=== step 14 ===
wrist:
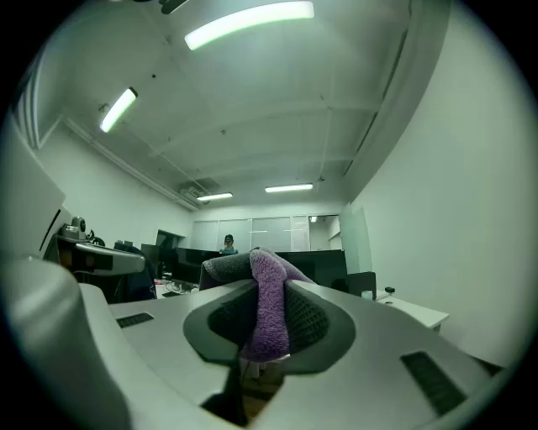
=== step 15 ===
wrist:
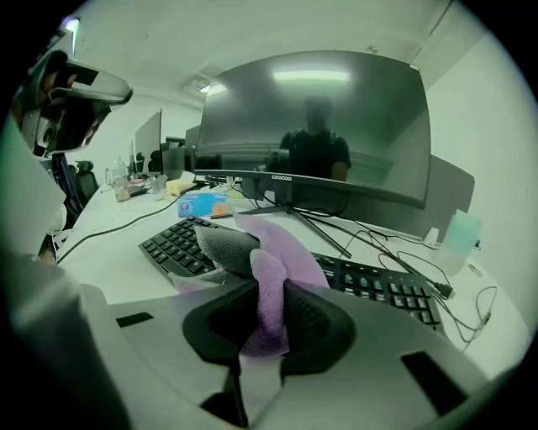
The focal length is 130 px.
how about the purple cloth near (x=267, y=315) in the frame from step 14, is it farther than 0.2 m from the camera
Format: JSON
{"result": false}

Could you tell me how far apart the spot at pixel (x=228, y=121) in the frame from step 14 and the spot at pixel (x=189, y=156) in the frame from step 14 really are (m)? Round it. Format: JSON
{"result_m": 1.8}

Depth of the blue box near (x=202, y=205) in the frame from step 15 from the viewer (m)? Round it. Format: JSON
{"result_m": 0.3}

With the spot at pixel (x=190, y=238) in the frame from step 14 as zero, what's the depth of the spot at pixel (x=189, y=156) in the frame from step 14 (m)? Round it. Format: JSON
{"result_m": -1.4}

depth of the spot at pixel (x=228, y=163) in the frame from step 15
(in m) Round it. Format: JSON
{"result_m": 0.3}

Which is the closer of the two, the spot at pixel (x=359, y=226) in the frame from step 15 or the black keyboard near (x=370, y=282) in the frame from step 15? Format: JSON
{"result": "black keyboard near (x=370, y=282) in the frame from step 15"}

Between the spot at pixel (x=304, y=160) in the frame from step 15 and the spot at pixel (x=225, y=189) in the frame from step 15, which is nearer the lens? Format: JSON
{"result": "spot at pixel (x=304, y=160) in the frame from step 15"}

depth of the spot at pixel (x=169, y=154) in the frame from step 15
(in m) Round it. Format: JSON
{"result_m": 0.7}

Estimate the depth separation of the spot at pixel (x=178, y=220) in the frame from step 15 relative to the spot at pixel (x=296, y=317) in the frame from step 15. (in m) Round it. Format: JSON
{"result_m": 0.2}

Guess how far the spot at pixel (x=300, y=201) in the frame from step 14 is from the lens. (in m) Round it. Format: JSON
{"result_m": 4.2}

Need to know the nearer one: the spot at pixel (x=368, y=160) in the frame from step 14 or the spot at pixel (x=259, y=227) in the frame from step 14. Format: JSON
{"result": "spot at pixel (x=368, y=160) in the frame from step 14"}

